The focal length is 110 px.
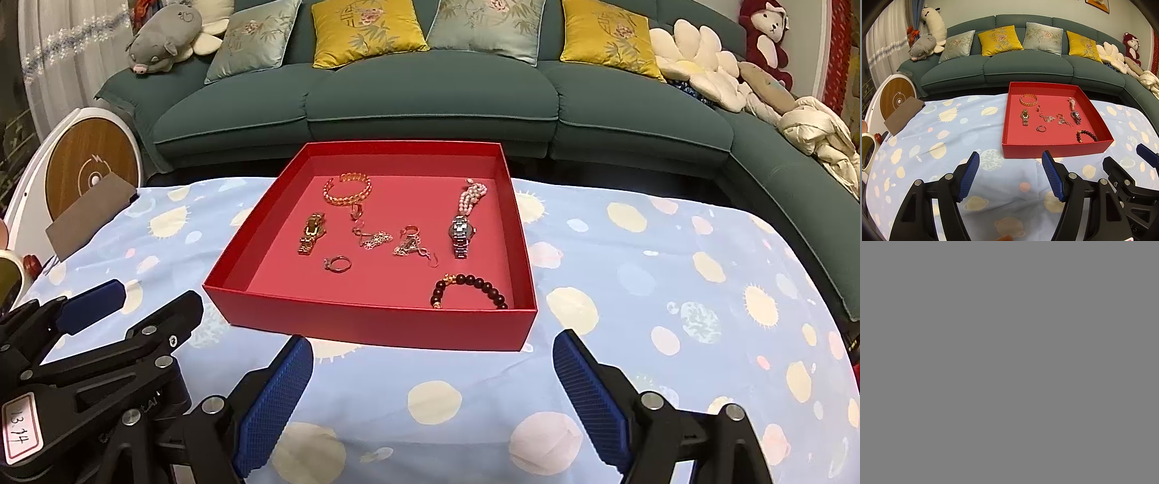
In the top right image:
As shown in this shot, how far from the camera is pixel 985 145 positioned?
0.803ft

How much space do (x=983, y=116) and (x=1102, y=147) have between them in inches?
12.23

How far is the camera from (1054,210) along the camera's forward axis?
0.141 m

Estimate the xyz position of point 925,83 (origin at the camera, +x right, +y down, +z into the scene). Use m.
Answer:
(-0.822, -0.395, 0.830)

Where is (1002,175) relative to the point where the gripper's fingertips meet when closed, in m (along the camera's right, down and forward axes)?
(-0.016, 0.058, 0.065)

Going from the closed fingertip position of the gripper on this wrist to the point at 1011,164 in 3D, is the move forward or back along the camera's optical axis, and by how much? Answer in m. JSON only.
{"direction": "forward", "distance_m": 0.081}

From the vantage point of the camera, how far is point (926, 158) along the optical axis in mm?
210

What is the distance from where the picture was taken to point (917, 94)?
89.2cm

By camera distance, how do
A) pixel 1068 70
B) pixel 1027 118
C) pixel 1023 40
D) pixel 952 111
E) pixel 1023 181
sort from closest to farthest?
pixel 1023 181, pixel 1027 118, pixel 952 111, pixel 1068 70, pixel 1023 40

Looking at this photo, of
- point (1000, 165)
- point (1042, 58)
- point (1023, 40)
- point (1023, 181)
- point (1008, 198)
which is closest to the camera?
point (1008, 198)

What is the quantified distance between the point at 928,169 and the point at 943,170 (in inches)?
1.85

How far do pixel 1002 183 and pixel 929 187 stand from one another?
14.5 cm

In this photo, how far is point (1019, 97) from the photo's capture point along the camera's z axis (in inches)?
14.35

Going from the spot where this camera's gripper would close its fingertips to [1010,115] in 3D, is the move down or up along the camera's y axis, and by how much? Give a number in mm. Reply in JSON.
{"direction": "up", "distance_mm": 58}

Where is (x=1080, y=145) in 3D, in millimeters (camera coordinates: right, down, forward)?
(124, 37, 179)

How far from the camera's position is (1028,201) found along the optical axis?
157mm

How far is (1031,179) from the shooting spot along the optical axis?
0.188m

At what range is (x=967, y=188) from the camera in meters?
0.072

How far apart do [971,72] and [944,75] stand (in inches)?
10.64

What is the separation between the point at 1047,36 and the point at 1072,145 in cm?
118.7

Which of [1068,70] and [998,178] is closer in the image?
[998,178]

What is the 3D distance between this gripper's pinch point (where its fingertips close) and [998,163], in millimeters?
96

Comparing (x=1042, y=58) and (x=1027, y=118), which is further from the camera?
(x=1042, y=58)

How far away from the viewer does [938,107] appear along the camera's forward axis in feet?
1.159

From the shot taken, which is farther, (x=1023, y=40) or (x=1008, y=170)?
(x=1023, y=40)

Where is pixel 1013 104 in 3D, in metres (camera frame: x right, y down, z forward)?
(0.008, -0.062, 0.342)

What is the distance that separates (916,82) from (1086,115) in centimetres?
136.0
